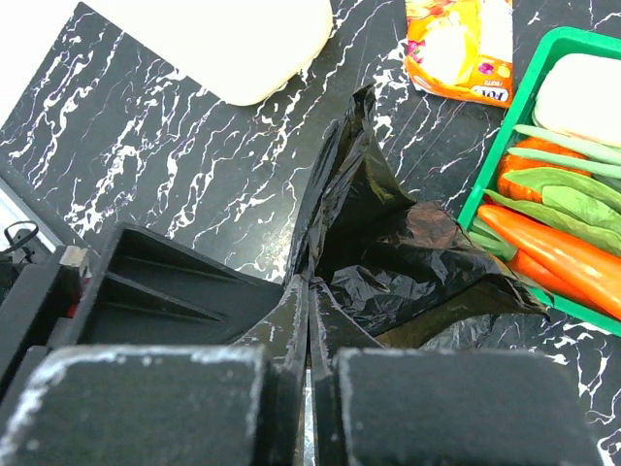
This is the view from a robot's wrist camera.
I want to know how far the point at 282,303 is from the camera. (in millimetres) 111 mm
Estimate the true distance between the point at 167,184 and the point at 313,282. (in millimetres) 458 mm
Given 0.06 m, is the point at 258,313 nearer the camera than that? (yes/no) No
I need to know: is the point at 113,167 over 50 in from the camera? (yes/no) No
